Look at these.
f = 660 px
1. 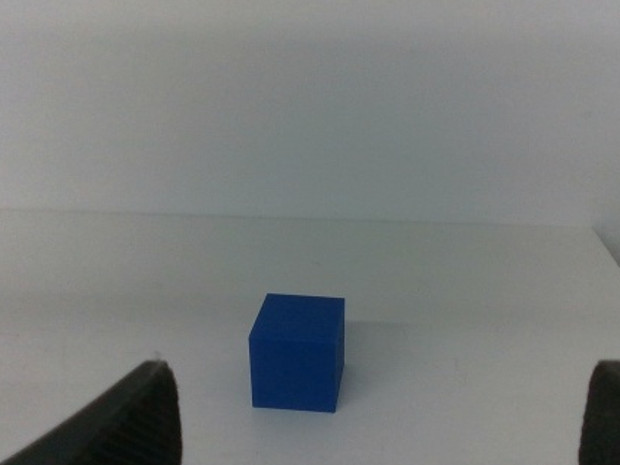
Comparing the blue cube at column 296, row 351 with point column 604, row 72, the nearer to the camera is the blue cube at column 296, row 351.
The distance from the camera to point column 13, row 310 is 50.6 centimetres.
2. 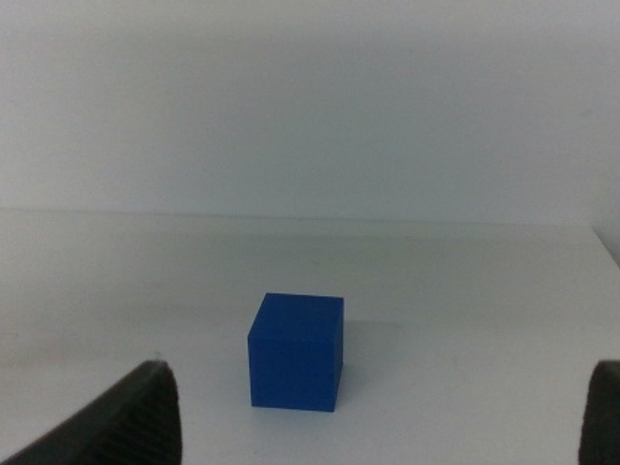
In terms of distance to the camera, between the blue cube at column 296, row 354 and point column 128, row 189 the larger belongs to point column 128, row 189.
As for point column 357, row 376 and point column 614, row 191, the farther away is point column 614, row 191.
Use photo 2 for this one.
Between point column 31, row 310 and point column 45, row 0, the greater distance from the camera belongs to point column 45, row 0.
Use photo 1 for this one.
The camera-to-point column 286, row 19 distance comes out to 58.9 centimetres.
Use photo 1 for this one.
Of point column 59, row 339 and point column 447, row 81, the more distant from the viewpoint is point column 447, row 81.
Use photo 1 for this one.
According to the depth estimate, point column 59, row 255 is 59.0 centimetres from the camera.
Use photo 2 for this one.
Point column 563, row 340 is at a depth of 46.3 centimetres.
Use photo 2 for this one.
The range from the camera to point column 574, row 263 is 57.4 centimetres.
